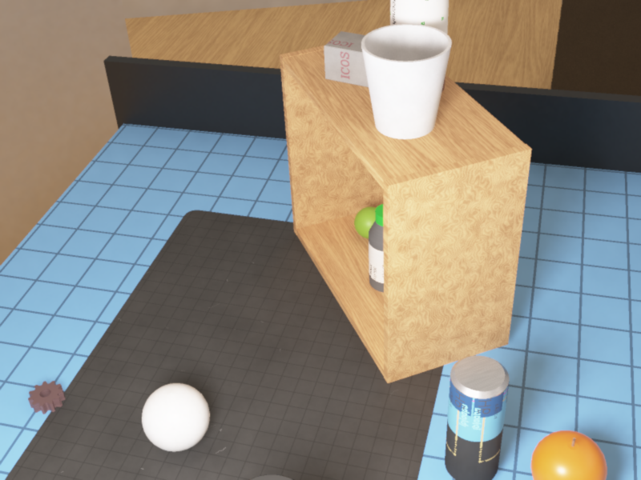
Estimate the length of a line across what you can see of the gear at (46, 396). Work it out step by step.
Actual span: about 3.6 cm
Edges: (30, 402), (62, 391)
Span in the image = sqrt((62 - 30)^2 + (402 - 391)^2) = 34 px
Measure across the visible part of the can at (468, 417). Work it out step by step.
Actual span: about 5.1 cm
Edges: (447, 416), (503, 419)
Span in the image = sqrt((503 - 447)^2 + (419 - 416)^2) = 56 px
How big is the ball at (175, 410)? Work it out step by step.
Actual span: about 6.7 cm
Edges: (175, 383), (175, 450)
Span in the image = 450 - 383 = 67 px
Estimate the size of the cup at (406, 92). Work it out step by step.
Actual span: about 11.6 cm
Edges: (406, 24), (406, 138)
Span in the image = 138 - 24 = 114 px
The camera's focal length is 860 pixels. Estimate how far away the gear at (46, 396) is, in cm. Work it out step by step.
Depth = focal length * actual span / span in the image = 860 * 3.6 / 34 = 91.1 cm
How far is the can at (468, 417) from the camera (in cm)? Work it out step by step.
Depth = focal length * actual span / span in the image = 860 * 5.1 / 56 = 78.3 cm
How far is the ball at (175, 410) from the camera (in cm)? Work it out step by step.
Depth = focal length * actual span / span in the image = 860 * 6.7 / 67 = 86.0 cm
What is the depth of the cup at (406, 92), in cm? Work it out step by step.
Depth = focal length * actual span / span in the image = 860 * 11.6 / 114 = 87.5 cm
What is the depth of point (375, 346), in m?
0.990
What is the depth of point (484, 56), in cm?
324.9
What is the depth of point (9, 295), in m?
1.110
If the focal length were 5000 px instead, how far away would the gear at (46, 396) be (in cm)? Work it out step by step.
Depth = focal length * actual span / span in the image = 5000 * 3.6 / 34 = 529.4 cm
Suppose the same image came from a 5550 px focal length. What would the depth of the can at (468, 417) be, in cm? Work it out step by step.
Depth = focal length * actual span / span in the image = 5550 * 5.1 / 56 = 505.4 cm
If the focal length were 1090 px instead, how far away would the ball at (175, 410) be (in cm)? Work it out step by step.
Depth = focal length * actual span / span in the image = 1090 * 6.7 / 67 = 109.0 cm
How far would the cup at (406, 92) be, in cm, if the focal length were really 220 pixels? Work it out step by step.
Depth = focal length * actual span / span in the image = 220 * 11.6 / 114 = 22.4 cm
